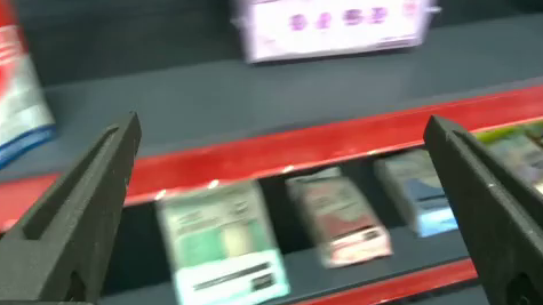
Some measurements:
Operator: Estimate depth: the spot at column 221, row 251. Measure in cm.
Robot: around 66.0 cm
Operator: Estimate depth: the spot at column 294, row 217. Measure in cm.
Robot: around 78.3 cm
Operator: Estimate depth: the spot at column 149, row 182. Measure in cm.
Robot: around 35.7 cm
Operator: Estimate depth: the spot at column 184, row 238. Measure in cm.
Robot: around 66.2 cm
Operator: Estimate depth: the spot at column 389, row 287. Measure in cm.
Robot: around 71.0 cm
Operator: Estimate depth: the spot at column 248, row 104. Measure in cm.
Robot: around 39.2 cm
